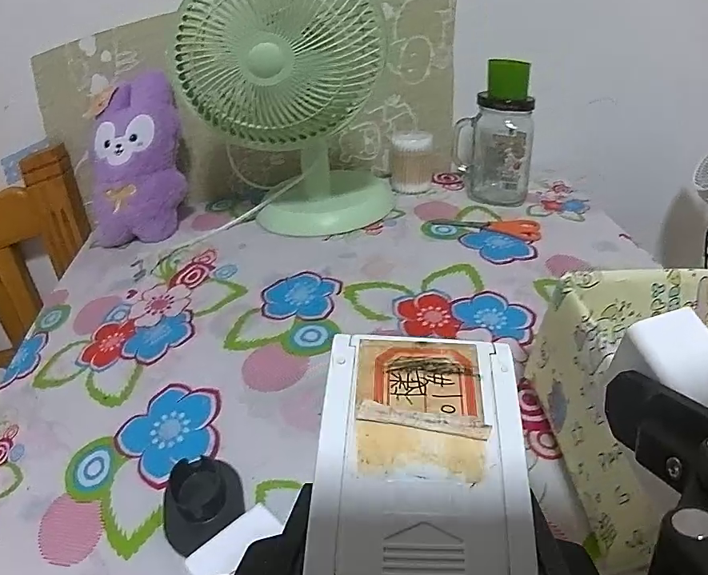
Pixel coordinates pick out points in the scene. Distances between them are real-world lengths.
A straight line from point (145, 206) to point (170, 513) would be 42.2 centimetres long.
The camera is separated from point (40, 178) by 59.6 centimetres.
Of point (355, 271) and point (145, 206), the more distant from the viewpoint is point (145, 206).
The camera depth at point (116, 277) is 53.9 centimetres.
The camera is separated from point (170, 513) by 26.7 centimetres.
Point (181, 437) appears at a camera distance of 32.5 centimetres.
